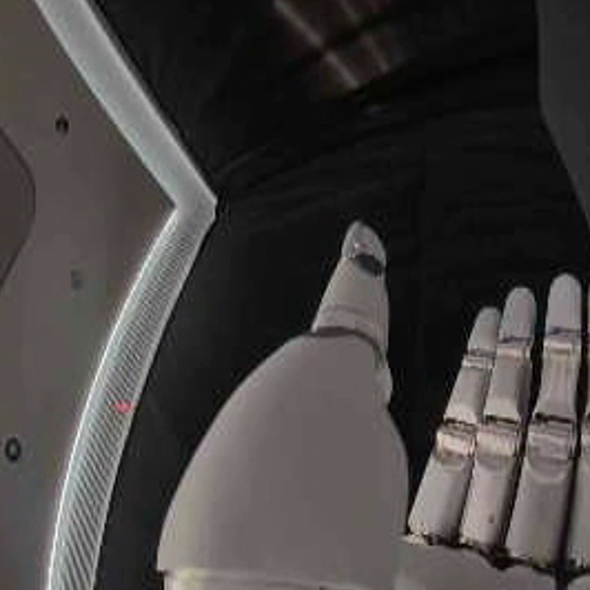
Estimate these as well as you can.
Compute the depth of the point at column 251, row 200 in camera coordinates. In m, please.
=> 1.69
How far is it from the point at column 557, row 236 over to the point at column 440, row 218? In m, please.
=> 0.38
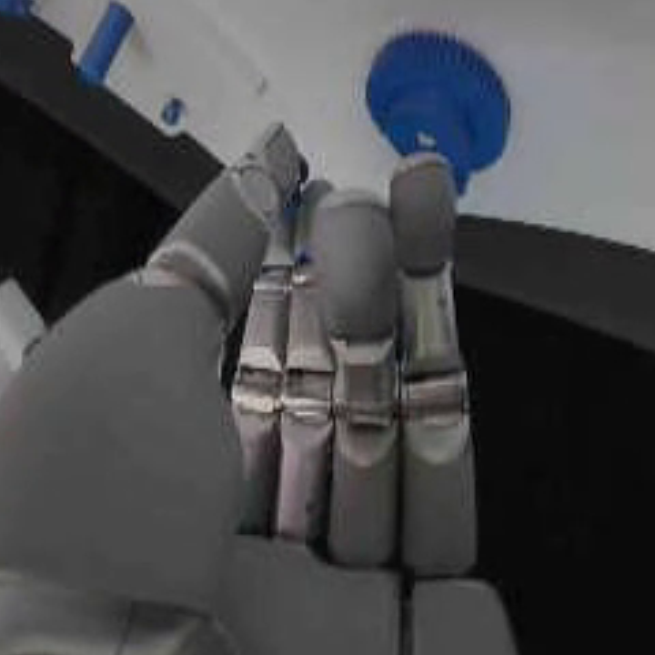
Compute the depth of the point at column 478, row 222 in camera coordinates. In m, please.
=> 0.26
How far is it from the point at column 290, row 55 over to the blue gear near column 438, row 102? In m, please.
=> 0.08
